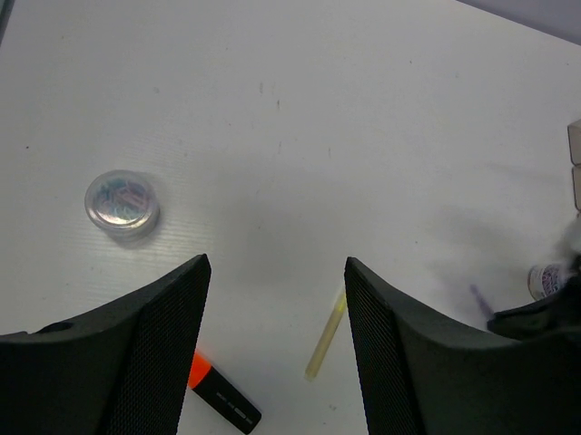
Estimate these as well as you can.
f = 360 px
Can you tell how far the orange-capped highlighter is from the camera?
roughly 13.4 inches
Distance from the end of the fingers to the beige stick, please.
roughly 10.9 inches
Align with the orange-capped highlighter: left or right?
left
